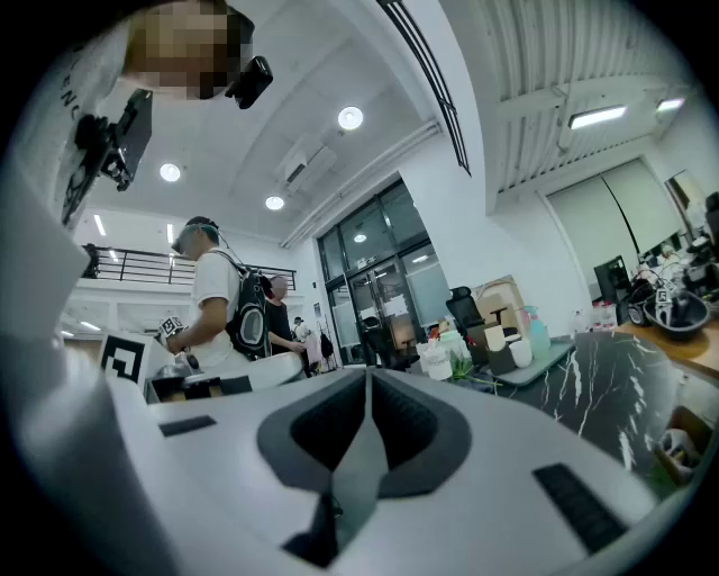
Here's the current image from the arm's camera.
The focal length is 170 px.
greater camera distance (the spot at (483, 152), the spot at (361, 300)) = spot at (361, 300)
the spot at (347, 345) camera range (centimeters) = 471
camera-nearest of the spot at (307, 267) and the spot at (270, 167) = spot at (270, 167)
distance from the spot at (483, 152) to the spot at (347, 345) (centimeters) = 498
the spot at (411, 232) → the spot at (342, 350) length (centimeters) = 376
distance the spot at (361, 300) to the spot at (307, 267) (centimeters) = 211
